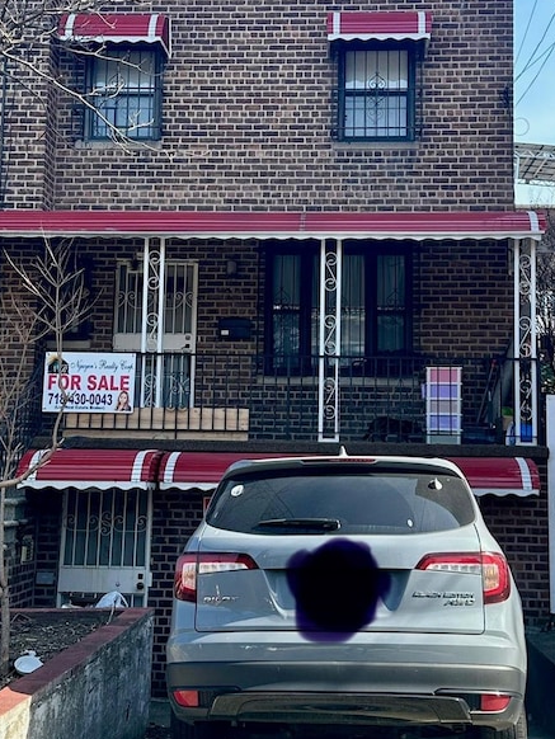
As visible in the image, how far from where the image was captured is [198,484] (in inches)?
404

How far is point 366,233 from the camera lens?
1101 cm

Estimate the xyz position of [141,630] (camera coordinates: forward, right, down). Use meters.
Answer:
(7.89, -0.99, 1.91)

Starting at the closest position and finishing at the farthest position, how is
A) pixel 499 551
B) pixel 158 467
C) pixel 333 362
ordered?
pixel 499 551 → pixel 158 467 → pixel 333 362

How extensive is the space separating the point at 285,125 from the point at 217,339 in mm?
2821

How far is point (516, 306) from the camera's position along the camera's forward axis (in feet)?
36.8

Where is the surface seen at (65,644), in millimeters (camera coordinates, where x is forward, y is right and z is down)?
(7053, -1383, 1791)

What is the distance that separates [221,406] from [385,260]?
269 cm

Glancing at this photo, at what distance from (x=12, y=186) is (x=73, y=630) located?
6.88 metres

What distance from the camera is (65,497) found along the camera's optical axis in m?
11.4

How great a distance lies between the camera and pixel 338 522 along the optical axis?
16.5 feet

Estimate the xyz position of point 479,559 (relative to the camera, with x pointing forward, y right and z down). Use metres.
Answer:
(4.88, 0.92, 0.87)

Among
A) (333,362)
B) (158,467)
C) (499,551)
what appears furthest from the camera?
(333,362)

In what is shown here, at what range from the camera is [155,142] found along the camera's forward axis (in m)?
13.2

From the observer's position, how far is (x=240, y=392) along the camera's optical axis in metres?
12.5

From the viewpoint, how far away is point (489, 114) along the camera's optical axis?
509 inches

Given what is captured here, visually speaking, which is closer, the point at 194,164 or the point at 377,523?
the point at 377,523

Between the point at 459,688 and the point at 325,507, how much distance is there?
1.01 m

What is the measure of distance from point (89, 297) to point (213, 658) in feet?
28.4

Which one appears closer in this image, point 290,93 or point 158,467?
point 158,467

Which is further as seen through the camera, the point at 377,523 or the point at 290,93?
the point at 290,93

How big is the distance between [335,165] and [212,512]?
844cm

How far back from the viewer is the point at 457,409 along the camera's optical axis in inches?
433
